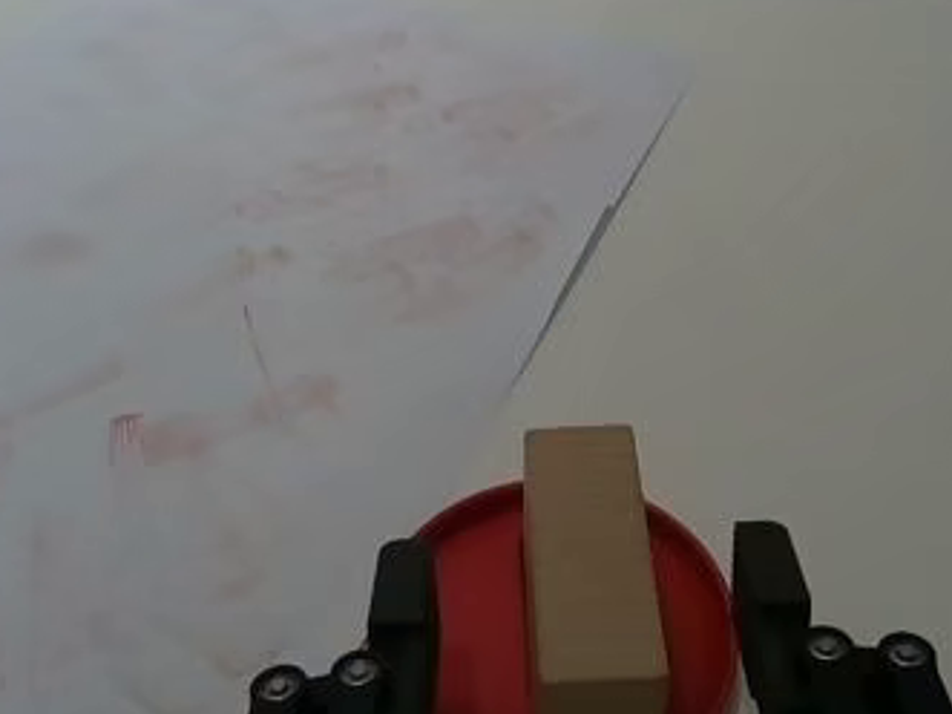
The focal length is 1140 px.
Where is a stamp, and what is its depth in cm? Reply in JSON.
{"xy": [588, 600], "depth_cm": 16.3}
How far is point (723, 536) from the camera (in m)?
0.222
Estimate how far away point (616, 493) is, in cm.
17.3
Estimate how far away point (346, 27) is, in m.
0.368
